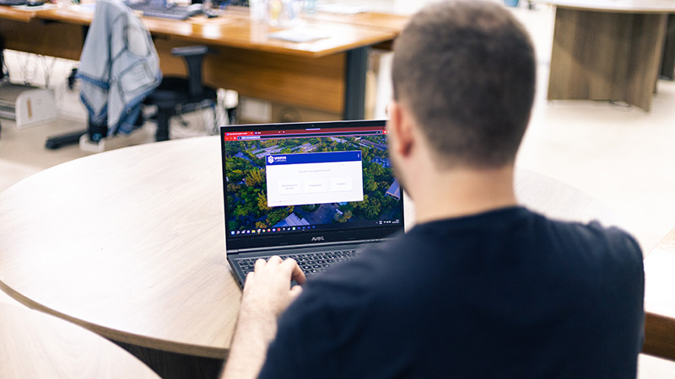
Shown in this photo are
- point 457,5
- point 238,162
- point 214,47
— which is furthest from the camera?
point 214,47

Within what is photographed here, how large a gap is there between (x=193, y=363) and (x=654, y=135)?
4226 mm

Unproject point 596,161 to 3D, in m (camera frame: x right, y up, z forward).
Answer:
(1.60, 0.18, 4.23)

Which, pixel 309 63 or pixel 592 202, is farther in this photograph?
pixel 309 63

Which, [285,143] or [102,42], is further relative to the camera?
[102,42]

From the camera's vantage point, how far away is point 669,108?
552 centimetres

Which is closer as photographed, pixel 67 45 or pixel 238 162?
pixel 238 162

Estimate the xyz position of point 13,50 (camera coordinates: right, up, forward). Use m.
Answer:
(-2.23, 0.96, 4.72)

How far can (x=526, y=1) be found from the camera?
10547mm

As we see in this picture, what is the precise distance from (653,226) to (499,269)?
2960 mm

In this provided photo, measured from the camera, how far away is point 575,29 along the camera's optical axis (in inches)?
218

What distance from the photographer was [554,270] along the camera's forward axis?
709 millimetres

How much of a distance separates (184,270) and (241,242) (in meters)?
0.13

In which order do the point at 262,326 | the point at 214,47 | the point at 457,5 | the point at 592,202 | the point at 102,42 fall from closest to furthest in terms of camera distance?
the point at 457,5
the point at 262,326
the point at 592,202
the point at 102,42
the point at 214,47

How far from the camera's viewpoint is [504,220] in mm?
696

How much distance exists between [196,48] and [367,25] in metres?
1.08

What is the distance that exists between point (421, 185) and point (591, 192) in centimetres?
324

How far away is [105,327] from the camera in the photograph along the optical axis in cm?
108

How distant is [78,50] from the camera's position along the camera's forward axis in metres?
4.40

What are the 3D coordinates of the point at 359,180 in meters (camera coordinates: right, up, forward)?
(0.05, 0.02, 1.38)

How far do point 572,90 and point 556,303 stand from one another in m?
5.30

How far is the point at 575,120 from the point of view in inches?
203

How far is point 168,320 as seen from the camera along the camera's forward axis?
111 centimetres
